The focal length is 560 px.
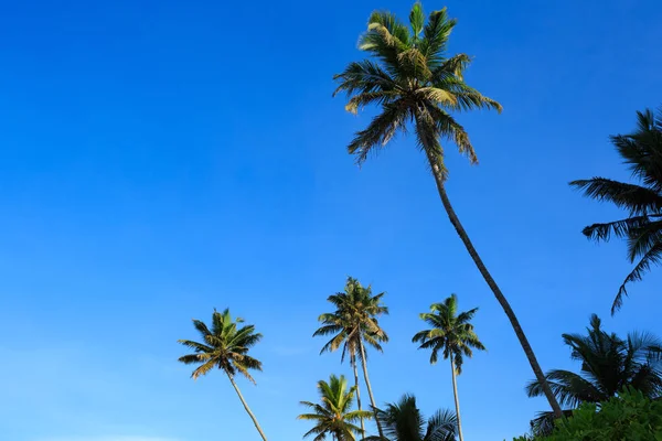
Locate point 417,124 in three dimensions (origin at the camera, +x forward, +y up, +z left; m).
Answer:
(21.36, 3.71, -3.33)

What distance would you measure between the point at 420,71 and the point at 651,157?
8.33 meters

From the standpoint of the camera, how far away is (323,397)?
40.5 meters

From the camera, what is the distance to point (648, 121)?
732 inches

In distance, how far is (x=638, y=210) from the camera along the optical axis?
749 inches

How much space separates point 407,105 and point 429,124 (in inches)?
44.0

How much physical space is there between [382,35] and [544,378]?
13.3m

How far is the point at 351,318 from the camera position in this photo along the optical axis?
44.4 m

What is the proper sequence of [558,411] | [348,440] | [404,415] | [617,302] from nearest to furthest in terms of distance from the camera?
[558,411] < [617,302] < [404,415] < [348,440]

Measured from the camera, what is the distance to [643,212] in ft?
62.0

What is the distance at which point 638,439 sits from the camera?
412 cm

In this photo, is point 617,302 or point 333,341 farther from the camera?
point 333,341

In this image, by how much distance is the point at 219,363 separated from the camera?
4619 cm

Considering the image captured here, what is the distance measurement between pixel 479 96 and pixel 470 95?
348mm

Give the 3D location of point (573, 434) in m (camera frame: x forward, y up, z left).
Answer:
(4.82, -1.86, -2.10)

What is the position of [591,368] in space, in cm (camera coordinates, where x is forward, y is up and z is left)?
(2141, -571, -1005)

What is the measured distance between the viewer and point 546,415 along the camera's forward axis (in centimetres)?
2081

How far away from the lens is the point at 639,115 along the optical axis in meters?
18.7

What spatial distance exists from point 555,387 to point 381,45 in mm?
15121

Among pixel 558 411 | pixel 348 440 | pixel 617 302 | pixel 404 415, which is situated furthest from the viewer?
pixel 348 440

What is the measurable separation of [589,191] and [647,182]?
182 cm

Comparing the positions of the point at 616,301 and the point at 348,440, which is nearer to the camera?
the point at 616,301

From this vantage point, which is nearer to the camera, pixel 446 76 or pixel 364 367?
pixel 446 76
